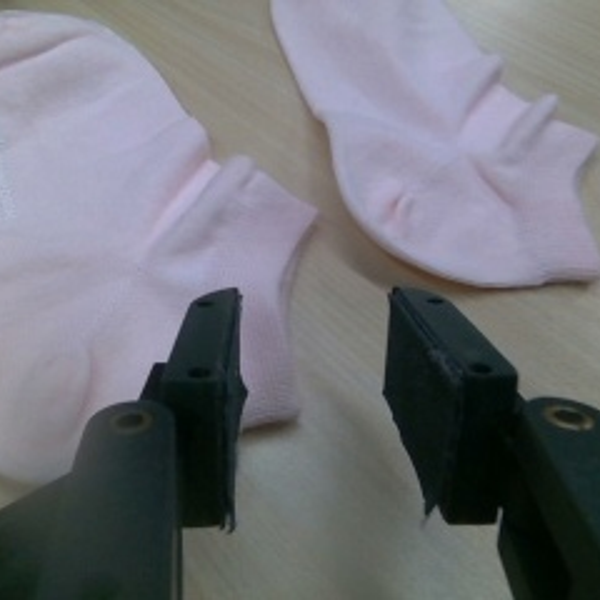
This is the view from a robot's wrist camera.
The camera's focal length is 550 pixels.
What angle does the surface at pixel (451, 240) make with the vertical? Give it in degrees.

89

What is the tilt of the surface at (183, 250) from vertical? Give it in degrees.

78

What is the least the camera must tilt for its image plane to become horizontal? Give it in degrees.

36

